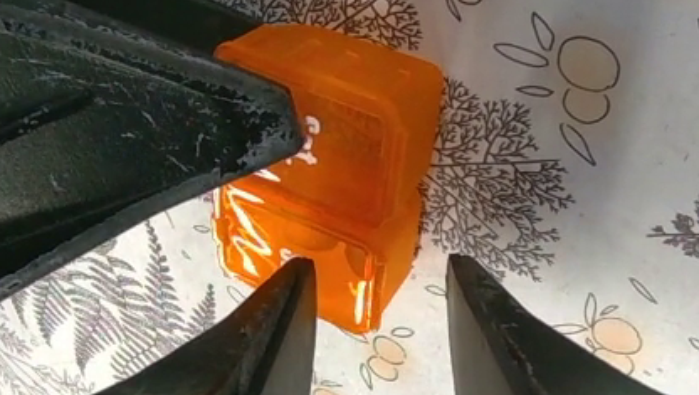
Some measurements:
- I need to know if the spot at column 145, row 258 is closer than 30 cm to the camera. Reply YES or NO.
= YES
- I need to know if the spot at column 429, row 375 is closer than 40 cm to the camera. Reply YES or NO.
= YES
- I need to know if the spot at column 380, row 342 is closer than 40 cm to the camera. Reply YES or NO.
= YES
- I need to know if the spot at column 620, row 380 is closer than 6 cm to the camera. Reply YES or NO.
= NO
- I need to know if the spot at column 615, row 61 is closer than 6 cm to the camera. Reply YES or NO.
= NO
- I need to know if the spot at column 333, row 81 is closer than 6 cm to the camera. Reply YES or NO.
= NO
